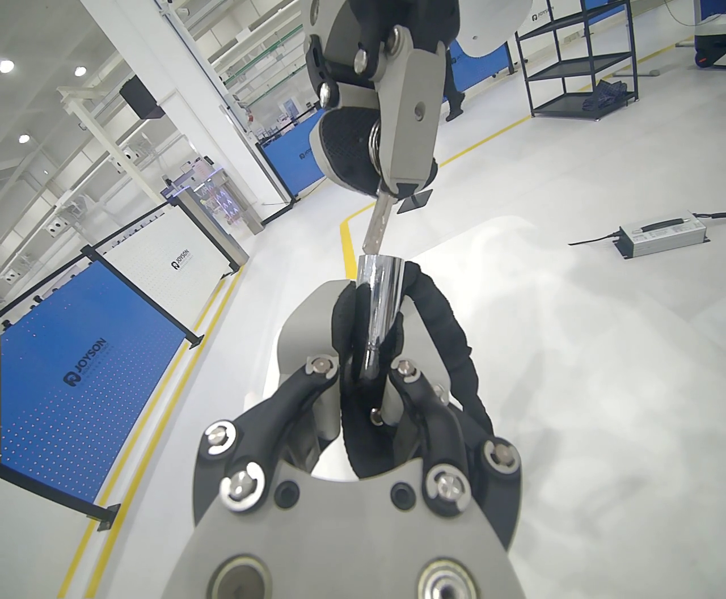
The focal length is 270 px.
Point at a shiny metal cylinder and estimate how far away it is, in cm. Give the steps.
Location: (379, 281)
Edges: (371, 379), (382, 255)
Size in pixels = √((382 - 371)² + (379 - 255)²) = 124 px
True size ≈ 5.0 cm
Distance = focal length · true size / size in pixels = 270 · 5.0 / 124 = 10.9 cm
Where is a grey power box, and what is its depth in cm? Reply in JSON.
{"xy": [644, 237], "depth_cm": 96.3}
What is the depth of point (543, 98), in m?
2.60
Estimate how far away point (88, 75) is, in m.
3.91
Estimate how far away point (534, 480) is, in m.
0.24
